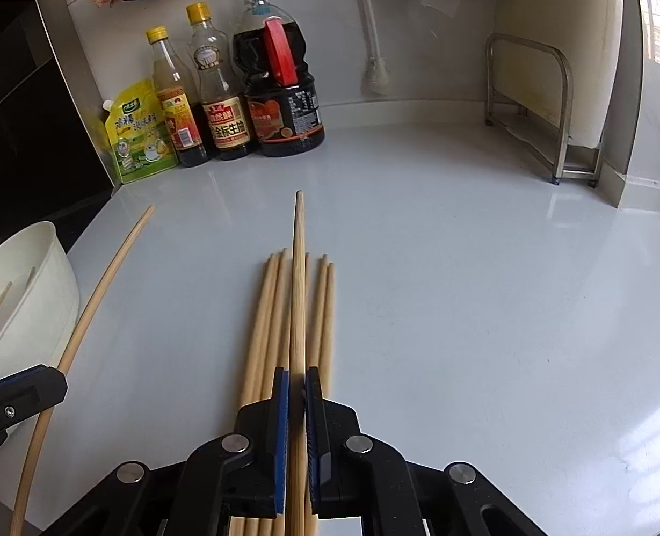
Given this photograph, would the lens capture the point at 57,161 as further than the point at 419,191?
Yes

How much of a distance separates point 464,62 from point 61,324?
642mm

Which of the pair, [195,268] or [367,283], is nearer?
[367,283]

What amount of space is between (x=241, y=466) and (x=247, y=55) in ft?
1.506

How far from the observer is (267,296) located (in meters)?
0.239

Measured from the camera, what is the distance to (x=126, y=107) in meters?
0.463

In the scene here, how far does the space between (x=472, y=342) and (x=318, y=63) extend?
46.6cm

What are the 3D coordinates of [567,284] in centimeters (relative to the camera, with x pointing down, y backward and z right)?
(0.8, -22.3, 19.8)

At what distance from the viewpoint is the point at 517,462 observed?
0.137 meters

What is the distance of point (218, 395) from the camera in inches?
7.51

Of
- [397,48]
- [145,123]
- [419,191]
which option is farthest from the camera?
[145,123]

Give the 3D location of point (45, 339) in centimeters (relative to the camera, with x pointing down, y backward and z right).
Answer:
(5.2, -19.3, -23.3)

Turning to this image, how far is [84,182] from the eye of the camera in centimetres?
48.0

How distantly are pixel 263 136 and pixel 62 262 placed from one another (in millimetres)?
314

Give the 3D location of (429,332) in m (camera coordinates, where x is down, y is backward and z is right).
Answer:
(0.041, -0.210, 0.067)

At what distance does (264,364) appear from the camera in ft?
0.658

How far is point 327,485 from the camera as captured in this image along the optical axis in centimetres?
6.3

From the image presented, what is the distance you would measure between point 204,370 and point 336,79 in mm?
472

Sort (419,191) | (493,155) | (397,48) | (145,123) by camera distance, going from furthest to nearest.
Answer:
1. (145,123)
2. (397,48)
3. (493,155)
4. (419,191)

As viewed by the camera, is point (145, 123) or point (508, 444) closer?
point (508, 444)

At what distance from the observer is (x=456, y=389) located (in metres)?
0.177

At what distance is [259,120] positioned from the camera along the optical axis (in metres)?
0.424

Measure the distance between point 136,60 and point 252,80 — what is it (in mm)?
245
